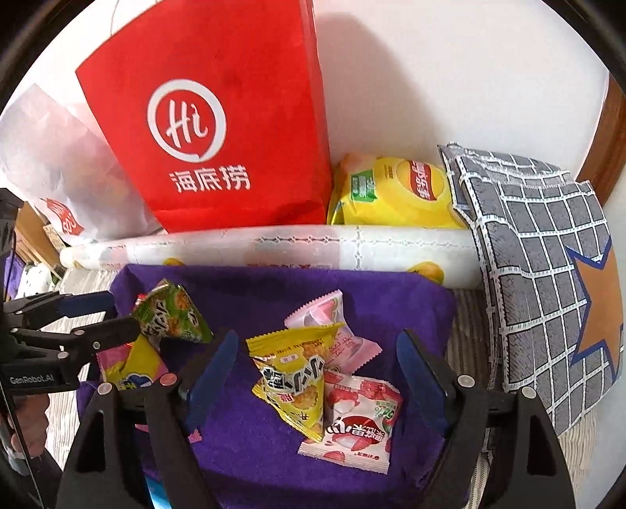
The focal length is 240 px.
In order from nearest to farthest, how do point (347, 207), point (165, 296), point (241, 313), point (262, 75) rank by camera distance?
point (262, 75)
point (165, 296)
point (241, 313)
point (347, 207)

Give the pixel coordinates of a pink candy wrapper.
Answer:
[324,313]

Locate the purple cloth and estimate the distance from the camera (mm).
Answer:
(272,290), 212 mm

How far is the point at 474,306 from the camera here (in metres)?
0.202

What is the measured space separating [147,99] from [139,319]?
18.6 centimetres

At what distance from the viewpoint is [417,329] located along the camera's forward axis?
0.546 feet

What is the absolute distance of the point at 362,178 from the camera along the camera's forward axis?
250 millimetres

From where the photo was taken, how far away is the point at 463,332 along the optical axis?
0.190m

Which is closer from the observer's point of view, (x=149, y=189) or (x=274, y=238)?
(x=274, y=238)

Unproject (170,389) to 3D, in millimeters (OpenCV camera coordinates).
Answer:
(-48, 44, 62)

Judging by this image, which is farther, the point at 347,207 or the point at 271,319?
the point at 347,207

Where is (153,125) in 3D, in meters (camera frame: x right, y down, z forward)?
(-0.143, -0.118, 0.162)

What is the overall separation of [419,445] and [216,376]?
5.51 inches

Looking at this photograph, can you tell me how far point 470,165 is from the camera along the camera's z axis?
170 mm

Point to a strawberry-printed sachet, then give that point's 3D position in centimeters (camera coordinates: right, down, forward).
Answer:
[359, 428], at (3.1, 11.6, 13.0)

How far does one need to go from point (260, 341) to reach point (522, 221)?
26.4cm

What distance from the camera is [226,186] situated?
0.217 metres

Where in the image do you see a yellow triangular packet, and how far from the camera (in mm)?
(296, 377), 126 mm

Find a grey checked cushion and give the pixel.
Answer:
(541,250)

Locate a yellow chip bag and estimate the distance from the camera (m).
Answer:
(395, 195), 0.241 m

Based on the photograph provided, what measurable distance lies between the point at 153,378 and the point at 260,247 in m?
0.146

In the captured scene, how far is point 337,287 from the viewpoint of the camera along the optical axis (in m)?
0.199

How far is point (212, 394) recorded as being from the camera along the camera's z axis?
0.245ft
